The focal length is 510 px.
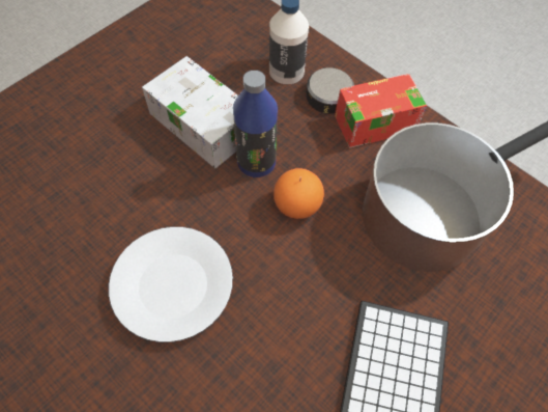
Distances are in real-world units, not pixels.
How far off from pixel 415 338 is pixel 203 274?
32.4cm

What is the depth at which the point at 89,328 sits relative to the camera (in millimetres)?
728

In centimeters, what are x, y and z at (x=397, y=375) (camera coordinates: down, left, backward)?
(23.1, -16.9, -68.4)

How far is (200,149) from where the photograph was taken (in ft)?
2.813

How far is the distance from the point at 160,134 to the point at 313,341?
444mm

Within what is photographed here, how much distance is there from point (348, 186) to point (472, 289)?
25.5cm

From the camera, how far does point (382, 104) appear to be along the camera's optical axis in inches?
33.40

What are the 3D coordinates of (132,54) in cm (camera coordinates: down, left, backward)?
(-28.6, 26.8, -99.0)

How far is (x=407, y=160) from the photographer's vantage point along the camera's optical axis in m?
0.848

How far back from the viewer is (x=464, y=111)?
73.46 inches

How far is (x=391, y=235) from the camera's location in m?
0.734

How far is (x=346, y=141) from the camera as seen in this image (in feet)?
2.942

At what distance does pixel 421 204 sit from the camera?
0.832 meters

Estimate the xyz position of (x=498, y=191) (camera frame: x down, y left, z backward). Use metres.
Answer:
(-0.022, -0.338, -0.757)

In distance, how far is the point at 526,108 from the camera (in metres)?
1.879
